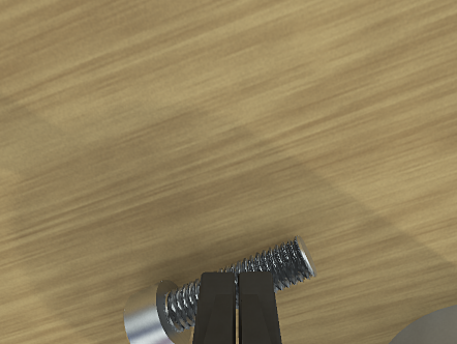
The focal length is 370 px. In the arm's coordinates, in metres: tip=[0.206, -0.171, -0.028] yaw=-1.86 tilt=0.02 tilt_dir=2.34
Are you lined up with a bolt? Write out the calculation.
Bolt: at (177, 307)
Where the gripper would land: (237, 237)
Error right in the image ≈ -0.017 m
Error up in the image ≈ -0.014 m
Image right, in the arm's axes = (cos(yaw), sin(yaw)) = (cos(-1.86), sin(-1.86)) = (-0.285, -0.958)
Image up, in the arm's axes = (-sin(yaw), cos(yaw)) = (0.958, -0.285)
Move = error right * image right + error up * image up = -0.017 * (-0.285, -0.958) + (-0.014) * (0.958, -0.285) = (-0.009, 0.020) m
New position = tip + move = (0.206, -0.171) + (-0.009, 0.020) = (0.197, -0.151) m
Length of the move = sqrt((-0.009)^2 + 0.020^2) = 0.022 m
Lined up (within 0.02 m)? 0.022 >= 0.02, so no
